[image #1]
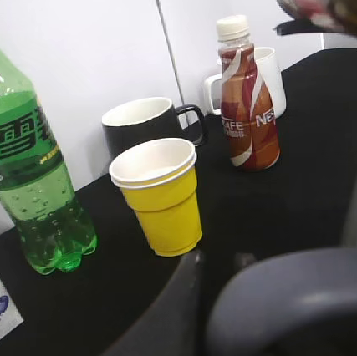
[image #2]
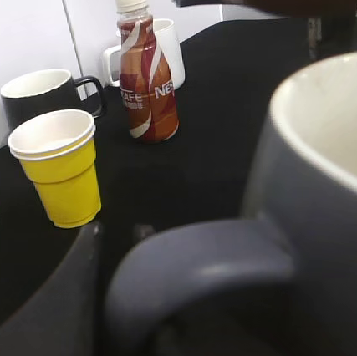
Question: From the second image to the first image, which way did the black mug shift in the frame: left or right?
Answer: right

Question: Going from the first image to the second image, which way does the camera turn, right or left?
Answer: right

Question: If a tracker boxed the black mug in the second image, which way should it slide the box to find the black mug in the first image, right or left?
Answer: right

